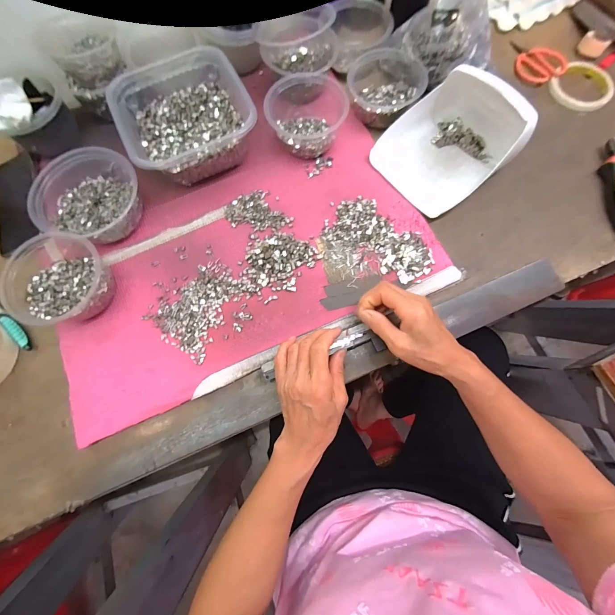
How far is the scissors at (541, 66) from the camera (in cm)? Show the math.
Opposite edges: (514, 66), (568, 66)
Actual span across the line of sight: about 9.2 cm
Apparent span = 568 - 514 = 54 px
Focal length: about 290 px
Depth = focal length * actual span / apparent span = 290 * 9.2 / 54 = 49.4 cm
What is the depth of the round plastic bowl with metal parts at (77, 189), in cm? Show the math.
Opposite edges: (27, 200), (141, 200)
Actual span across the line of sight: about 15.7 cm
Apparent span = 141 - 27 = 114 px
Depth = focal length * actual span / apparent span = 290 * 15.7 / 114 = 39.9 cm
